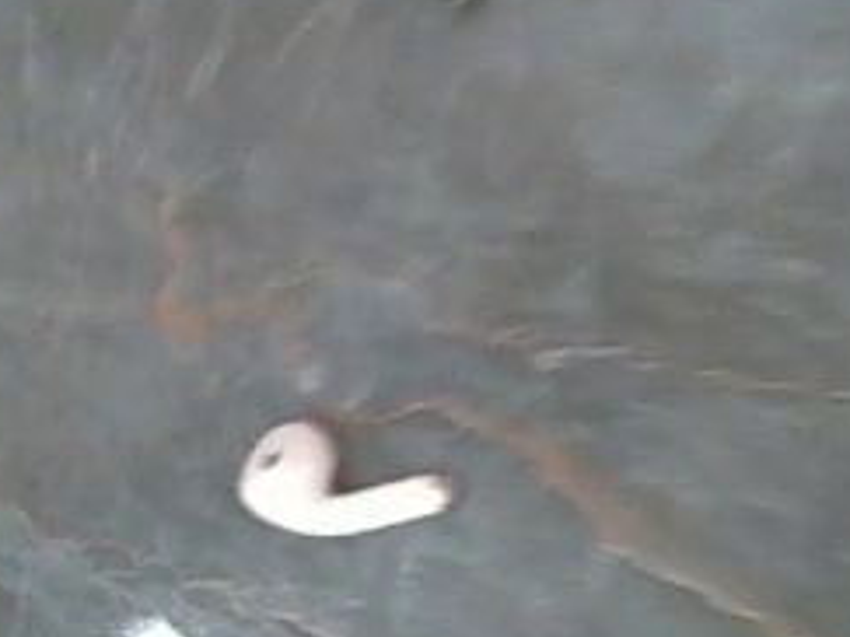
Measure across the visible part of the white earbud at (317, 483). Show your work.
Physical size ≈ 2.8 cm
Opposite edges: (251, 457), (410, 521)
Size in pixels = √((410 − 251)² + (521 − 457)²) = 171 px
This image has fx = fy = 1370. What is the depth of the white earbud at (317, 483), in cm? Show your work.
Distance from the camera = focal length × physical size ÷ size in pixels = 1370 × 2.8 ÷ 171 = 22.4 cm
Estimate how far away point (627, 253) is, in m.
0.211
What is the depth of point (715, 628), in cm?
19.9
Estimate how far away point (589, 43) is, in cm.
21.8
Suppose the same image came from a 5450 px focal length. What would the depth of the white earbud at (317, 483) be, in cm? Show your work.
Distance from the camera = focal length × physical size ÷ size in pixels = 5450 × 2.8 ÷ 171 = 89.2 cm
